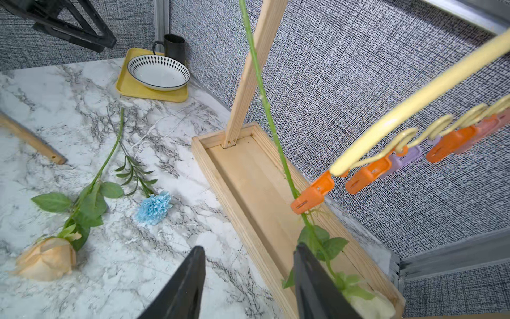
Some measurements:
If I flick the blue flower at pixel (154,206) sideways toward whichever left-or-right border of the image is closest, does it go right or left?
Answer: left
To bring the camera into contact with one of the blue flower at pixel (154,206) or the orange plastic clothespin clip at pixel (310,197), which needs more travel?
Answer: the blue flower
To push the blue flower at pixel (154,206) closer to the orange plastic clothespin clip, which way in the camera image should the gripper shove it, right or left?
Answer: right
